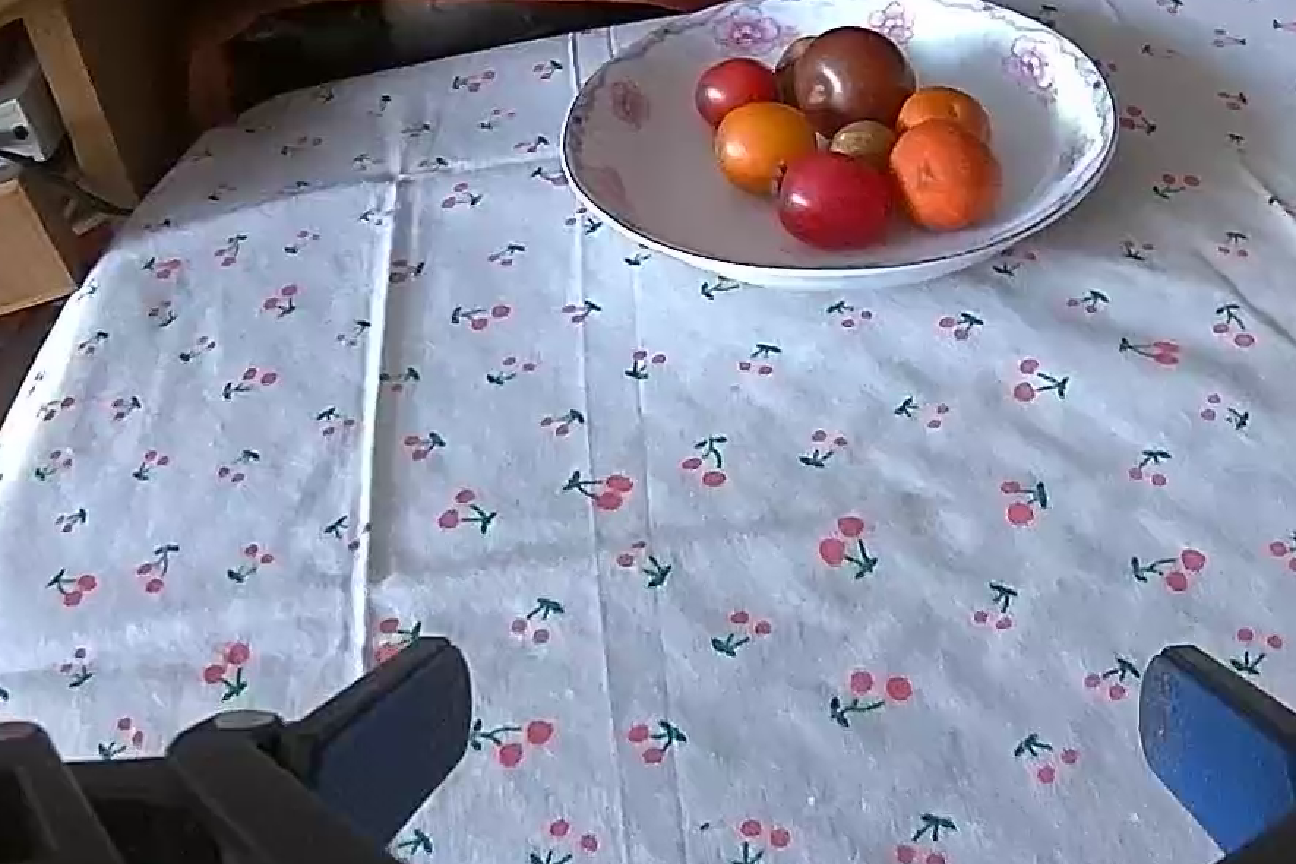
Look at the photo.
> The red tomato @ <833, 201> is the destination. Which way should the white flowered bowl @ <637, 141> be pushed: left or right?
right
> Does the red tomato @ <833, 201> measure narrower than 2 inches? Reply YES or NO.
YES
